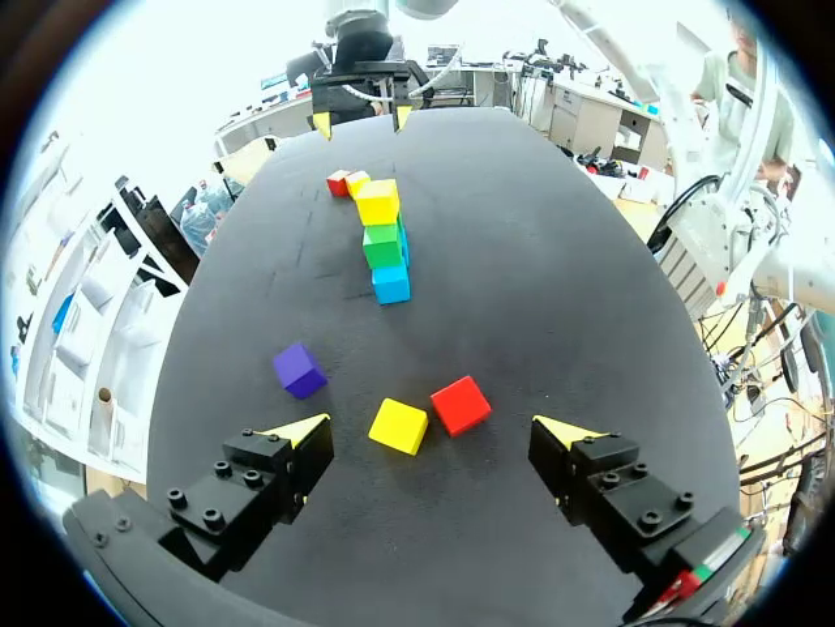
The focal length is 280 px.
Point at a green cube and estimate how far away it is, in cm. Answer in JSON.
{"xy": [381, 241], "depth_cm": 22.0}
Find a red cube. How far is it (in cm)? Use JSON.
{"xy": [459, 404], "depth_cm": 17.8}
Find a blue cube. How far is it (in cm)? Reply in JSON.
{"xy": [389, 281], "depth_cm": 23.7}
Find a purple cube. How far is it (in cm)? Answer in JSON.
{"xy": [300, 372], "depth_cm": 19.5}
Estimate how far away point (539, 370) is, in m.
0.214
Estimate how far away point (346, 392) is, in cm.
21.5
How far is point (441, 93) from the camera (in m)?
1.787
